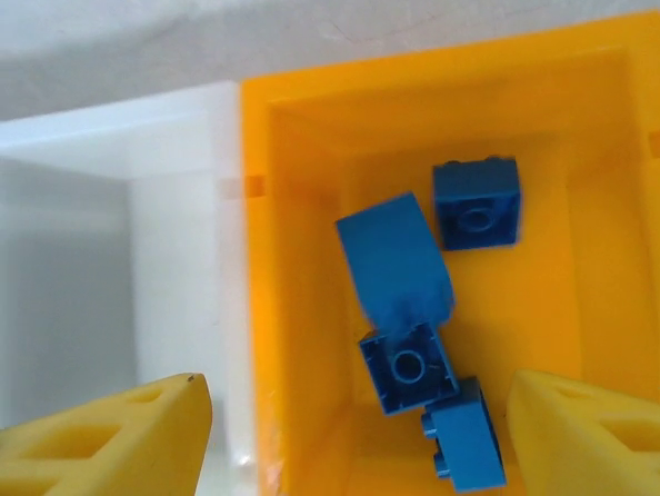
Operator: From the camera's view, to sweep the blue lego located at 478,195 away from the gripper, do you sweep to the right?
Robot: yes
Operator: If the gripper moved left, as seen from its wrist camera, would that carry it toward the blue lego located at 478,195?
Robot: no
